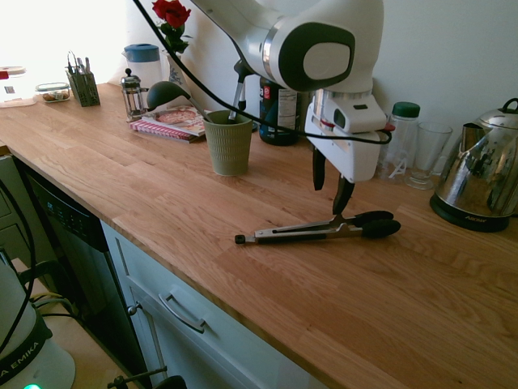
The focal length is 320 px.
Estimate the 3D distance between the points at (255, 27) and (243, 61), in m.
0.06
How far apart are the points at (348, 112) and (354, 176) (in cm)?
9.5
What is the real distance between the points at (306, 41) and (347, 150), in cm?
17.2
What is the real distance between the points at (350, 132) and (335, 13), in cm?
15.6
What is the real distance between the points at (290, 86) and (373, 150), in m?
0.15
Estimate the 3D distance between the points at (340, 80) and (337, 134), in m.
0.09
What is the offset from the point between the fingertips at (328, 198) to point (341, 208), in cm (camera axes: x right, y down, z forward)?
1.4, 1.7, -4.4
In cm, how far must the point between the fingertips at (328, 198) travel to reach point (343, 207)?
5.1
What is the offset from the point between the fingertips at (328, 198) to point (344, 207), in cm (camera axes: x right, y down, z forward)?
2.0, 1.4, -4.5
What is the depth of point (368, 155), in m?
0.47
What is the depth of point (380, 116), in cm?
45.5
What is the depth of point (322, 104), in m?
0.49
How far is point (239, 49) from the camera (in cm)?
49.6
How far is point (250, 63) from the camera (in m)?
0.49
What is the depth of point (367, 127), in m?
0.45
